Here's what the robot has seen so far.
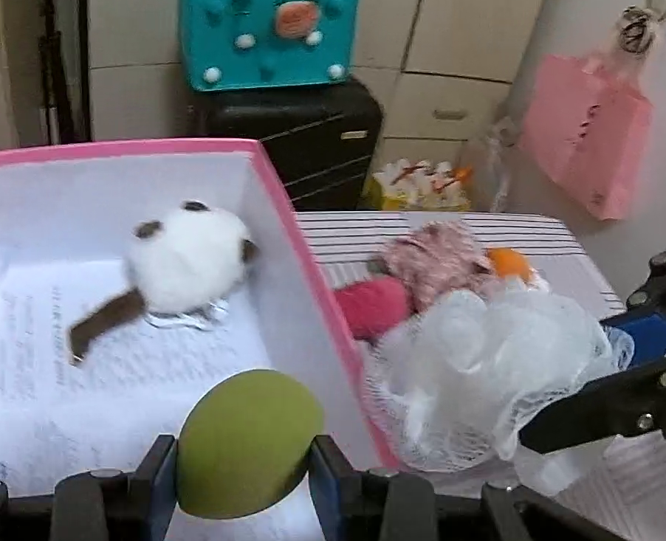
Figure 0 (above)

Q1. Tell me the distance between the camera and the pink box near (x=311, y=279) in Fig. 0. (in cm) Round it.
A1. 31 centimeters.

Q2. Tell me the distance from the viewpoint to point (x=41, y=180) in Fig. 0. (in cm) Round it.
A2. 33 centimeters.

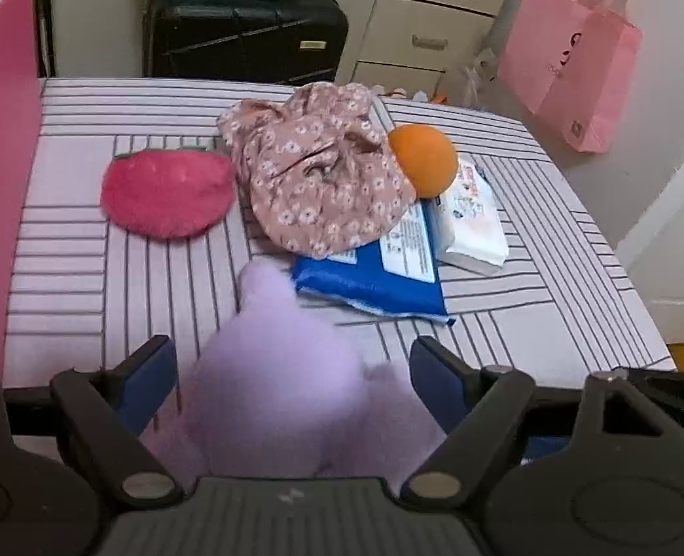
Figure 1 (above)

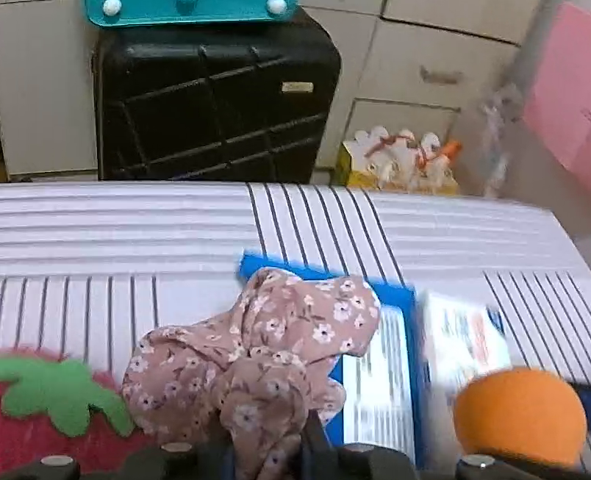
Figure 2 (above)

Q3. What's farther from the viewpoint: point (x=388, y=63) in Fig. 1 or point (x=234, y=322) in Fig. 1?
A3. Point (x=388, y=63) in Fig. 1.

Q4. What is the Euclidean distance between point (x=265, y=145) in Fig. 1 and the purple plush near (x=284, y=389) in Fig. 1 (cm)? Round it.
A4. 12 centimeters.

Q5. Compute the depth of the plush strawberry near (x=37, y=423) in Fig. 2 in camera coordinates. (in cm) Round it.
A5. 15 centimeters.

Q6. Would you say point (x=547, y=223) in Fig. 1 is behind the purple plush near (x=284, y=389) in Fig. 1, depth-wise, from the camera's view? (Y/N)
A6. Y.

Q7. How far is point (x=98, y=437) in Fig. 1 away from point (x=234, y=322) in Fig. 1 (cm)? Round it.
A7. 14 centimeters.

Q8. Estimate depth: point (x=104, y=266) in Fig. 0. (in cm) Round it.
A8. 40 centimeters.

